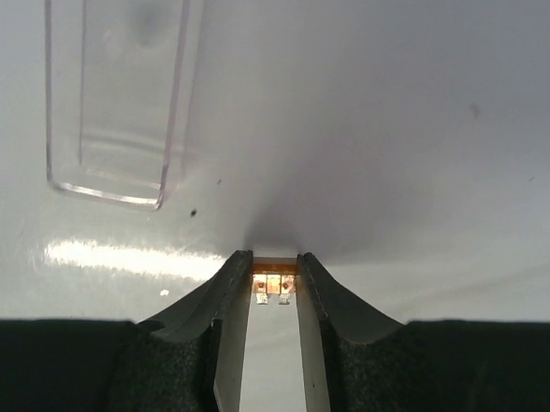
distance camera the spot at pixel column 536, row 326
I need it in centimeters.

Roughly 3.4 centimeters

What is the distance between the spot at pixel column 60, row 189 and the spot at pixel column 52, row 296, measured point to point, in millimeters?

Roughly 51 millimeters

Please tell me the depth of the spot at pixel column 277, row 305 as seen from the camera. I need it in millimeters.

Roughly 159 millimeters

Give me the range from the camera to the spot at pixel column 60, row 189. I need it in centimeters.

Roughly 13.9 centimeters

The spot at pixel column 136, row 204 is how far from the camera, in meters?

Roughly 0.141 meters

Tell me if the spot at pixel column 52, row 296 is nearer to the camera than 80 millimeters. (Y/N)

N

